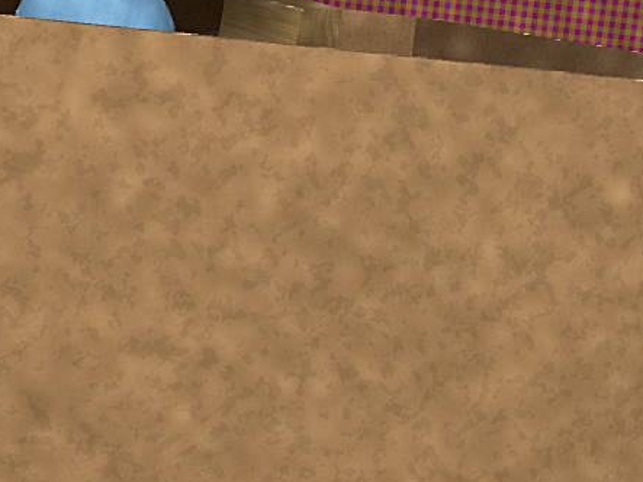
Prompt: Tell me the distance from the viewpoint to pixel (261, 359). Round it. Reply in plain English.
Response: In this image, the depth of pixel (261, 359) is roughly 15 in.

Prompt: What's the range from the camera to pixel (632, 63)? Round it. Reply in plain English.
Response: The picture puts pixel (632, 63) at a depth of 29 in.

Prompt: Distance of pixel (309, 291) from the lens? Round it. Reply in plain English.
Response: The camera sees pixel (309, 291) at a depth of 15 in.

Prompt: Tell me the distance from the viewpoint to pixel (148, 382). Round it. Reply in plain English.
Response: Pixel (148, 382) appears at a camera distance of 15 in.

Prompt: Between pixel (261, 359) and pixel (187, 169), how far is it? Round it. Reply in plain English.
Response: Between pixel (187, 169) and pixel (261, 359), the distance is 2 in.

